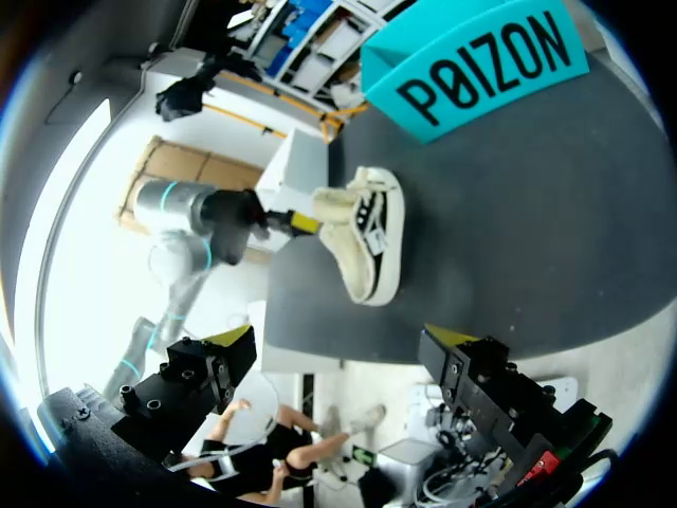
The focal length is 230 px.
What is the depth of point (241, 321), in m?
1.50
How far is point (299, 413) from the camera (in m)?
1.24
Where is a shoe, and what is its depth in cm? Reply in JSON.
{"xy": [361, 216], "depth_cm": 33.1}
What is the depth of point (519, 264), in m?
0.20
